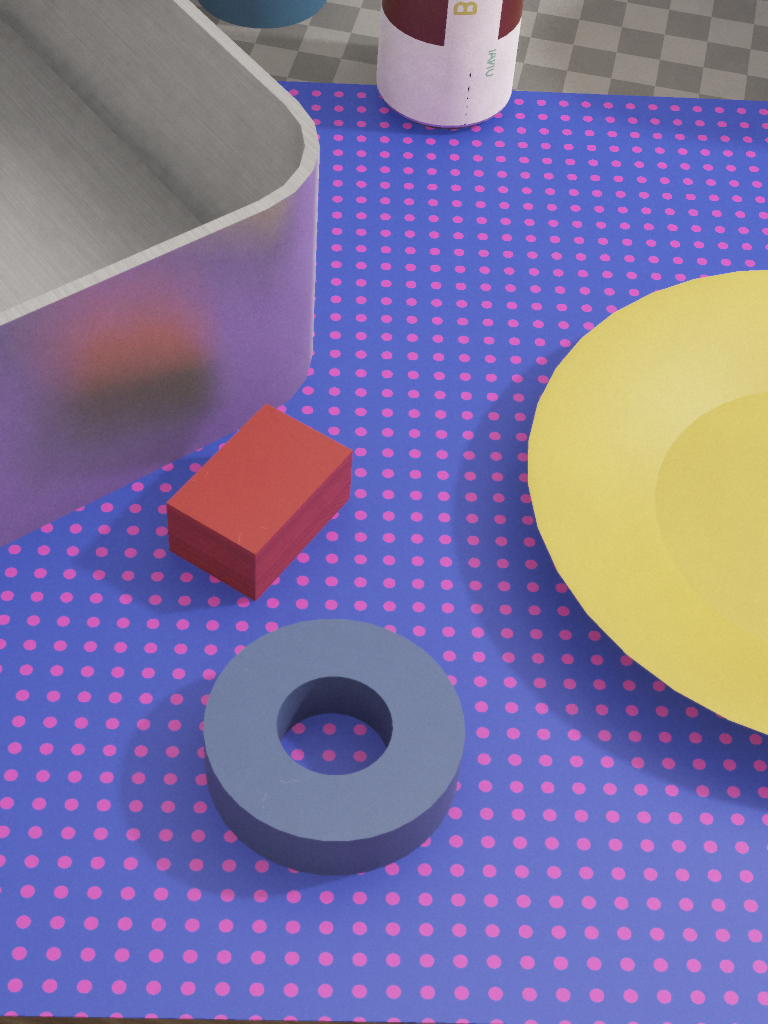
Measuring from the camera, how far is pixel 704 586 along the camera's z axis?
1.787 feet

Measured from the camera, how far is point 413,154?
674mm

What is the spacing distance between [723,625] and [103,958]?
206 mm

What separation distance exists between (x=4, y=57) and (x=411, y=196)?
0.173 m

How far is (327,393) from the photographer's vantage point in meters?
0.593

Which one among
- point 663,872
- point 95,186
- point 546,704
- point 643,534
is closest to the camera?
point 663,872

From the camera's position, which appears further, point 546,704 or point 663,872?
point 546,704

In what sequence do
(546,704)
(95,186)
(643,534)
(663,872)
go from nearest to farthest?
1. (663,872)
2. (546,704)
3. (643,534)
4. (95,186)

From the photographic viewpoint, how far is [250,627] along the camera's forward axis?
1.740 ft

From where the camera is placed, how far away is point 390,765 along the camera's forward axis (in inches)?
18.93

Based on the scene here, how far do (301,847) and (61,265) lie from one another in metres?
0.248

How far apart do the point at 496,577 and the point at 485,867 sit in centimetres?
10.0

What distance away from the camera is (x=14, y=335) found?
0.486 meters

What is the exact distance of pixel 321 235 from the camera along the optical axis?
2.106ft

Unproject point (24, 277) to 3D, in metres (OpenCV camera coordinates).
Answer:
(-0.124, -0.081, 0.615)

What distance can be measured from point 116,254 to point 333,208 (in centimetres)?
8.3

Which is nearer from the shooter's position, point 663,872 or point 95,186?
point 663,872

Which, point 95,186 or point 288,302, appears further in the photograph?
point 95,186

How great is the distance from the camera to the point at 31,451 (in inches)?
20.59

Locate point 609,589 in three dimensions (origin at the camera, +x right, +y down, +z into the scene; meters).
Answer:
(0.067, 0.023, 0.527)

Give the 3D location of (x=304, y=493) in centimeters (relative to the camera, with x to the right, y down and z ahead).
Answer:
(-2.4, -0.6, 53.4)

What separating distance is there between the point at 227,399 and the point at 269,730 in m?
0.126

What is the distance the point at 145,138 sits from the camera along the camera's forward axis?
0.645 m
